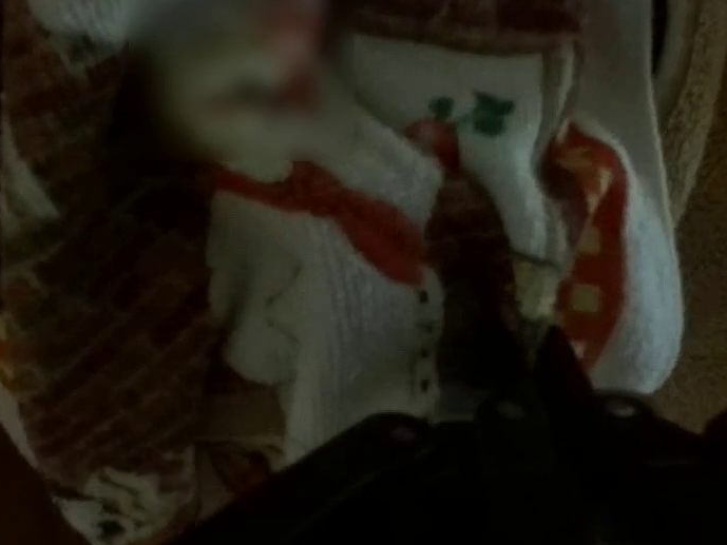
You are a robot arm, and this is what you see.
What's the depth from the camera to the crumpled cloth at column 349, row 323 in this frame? 15.5 centimeters
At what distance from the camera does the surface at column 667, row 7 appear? 20.8 centimeters
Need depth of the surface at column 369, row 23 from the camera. 14.9 centimeters
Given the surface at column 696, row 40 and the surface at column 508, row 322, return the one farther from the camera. the surface at column 696, row 40
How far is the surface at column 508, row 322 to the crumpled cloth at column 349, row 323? 3.2 centimeters
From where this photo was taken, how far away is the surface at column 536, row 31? 15.1 centimeters
